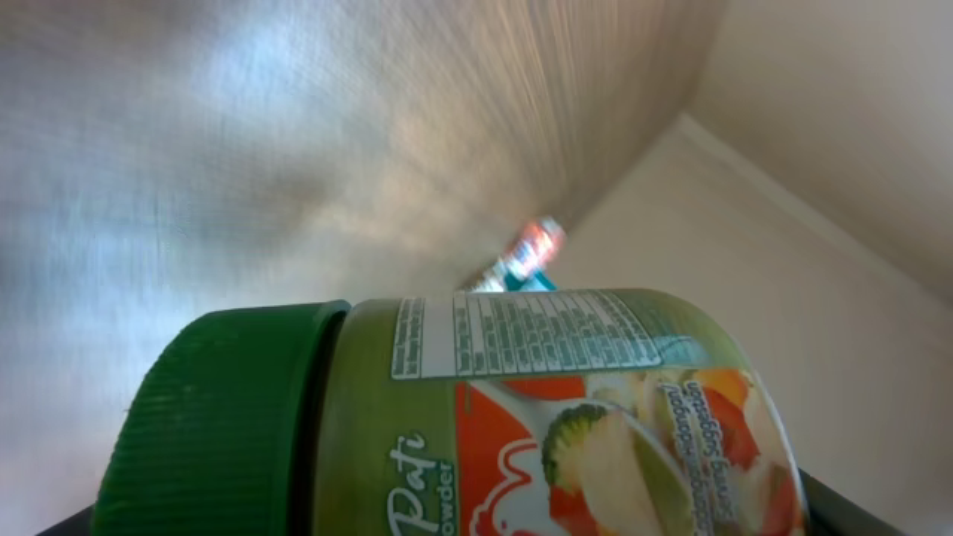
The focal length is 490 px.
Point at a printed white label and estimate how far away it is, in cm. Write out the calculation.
Position in the image: (471, 335)
Edge pixels: (395, 337), (645, 330)
Apparent size = √((645 - 395)² + (337 - 330)²) = 250 px
Real size ≈ 3.9 cm
Distance from the camera = focal length · real size / apparent size = 490 · 3.9 / 250 = 7.6 cm
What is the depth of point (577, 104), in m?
0.382
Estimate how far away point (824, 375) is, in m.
0.755
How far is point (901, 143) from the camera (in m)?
0.515
